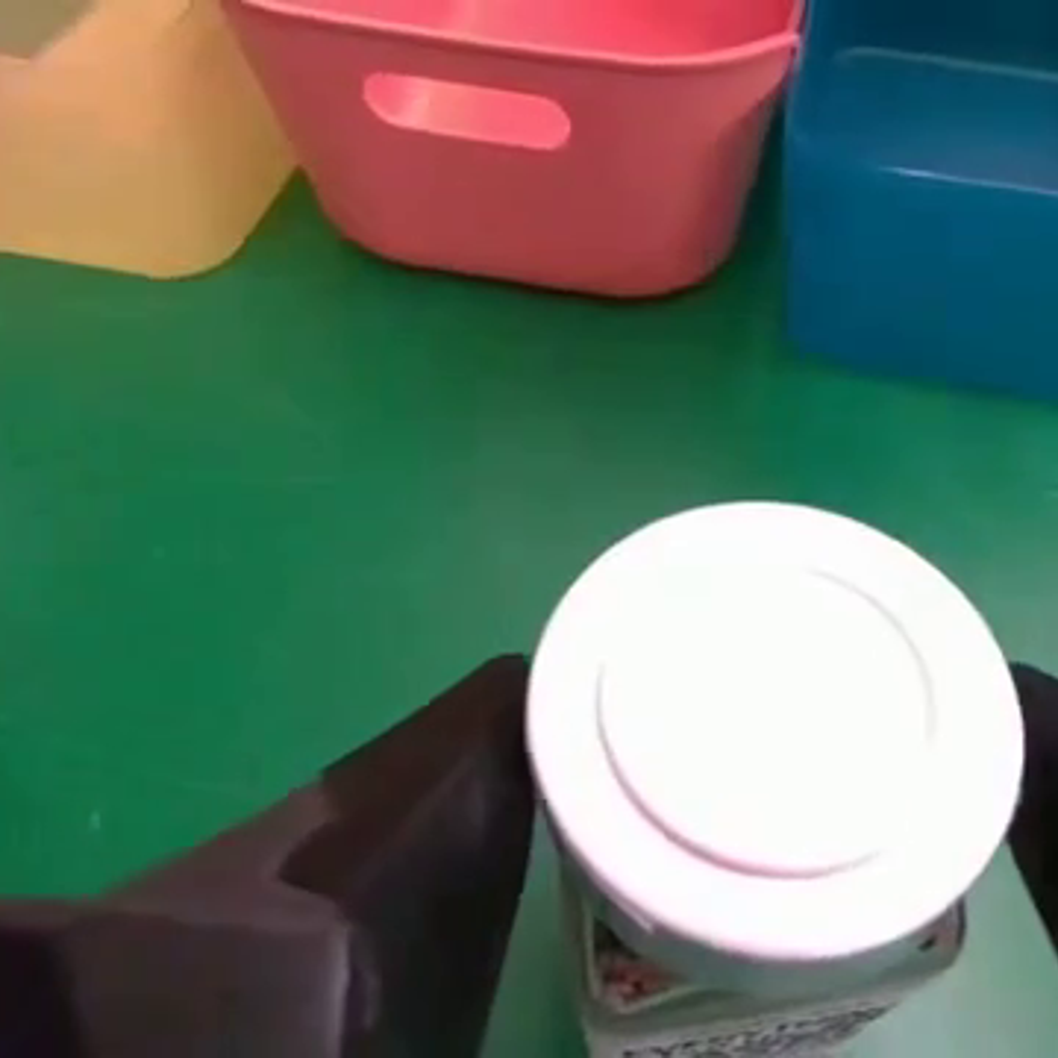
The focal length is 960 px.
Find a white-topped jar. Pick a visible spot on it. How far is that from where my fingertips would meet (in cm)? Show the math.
Where the fingertips would meet: at (764, 698), depth ≈ 10.9 cm
White-topped jar: at (777, 721), depth ≈ 8.5 cm
Ahead = object depth - fingertip depth = 8.5 - 10.9 = -2.4 cm
Right of the fingertips ≈ -0.1 cm
Down from the fingertips ≈ -0.2 cm
Total distance = √(ahead² + right² + down²) = √((-2.4)² + (-0.1)² + (-0.2)²) = 2.4 cm
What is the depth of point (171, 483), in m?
0.23
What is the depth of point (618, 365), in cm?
25.9
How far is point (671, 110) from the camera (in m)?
0.21
